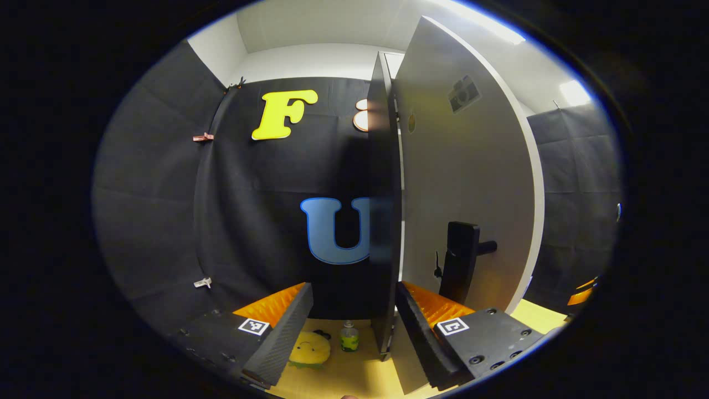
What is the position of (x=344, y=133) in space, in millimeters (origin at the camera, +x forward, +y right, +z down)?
(692, -38, -323)

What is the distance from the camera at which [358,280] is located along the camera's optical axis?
675mm

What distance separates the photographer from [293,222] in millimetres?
632

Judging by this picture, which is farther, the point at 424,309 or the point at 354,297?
the point at 354,297

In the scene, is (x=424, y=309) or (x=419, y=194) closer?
(x=424, y=309)

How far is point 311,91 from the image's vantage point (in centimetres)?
66.6

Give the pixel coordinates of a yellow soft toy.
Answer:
[310,349]

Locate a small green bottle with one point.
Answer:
[349, 337]

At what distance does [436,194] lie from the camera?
22.4cm

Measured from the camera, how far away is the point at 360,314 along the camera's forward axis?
0.671m

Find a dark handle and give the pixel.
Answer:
[460,260]

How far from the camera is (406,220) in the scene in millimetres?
327

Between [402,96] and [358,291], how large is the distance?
79.0cm

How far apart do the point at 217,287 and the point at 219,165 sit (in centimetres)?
55.9

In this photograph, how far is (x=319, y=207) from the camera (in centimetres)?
66.1

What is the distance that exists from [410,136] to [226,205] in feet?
2.179

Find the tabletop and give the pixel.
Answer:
[354, 377]

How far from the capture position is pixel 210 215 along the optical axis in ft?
1.685

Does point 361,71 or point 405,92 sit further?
point 361,71

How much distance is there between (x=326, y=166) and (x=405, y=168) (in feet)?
1.320

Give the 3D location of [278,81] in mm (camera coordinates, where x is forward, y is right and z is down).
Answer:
(628, -379, -688)
